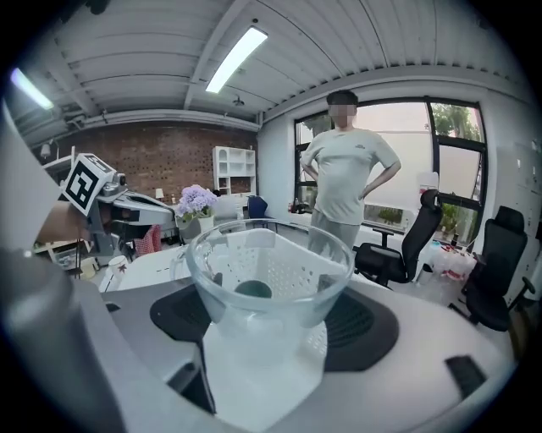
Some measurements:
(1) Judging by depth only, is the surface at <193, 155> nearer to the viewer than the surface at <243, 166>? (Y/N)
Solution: Y.
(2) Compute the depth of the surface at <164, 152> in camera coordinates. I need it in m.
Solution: Approx. 2.01 m.
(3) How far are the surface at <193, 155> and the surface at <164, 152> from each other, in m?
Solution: Approx. 0.62 m.
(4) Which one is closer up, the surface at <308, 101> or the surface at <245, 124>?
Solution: The surface at <308, 101>.
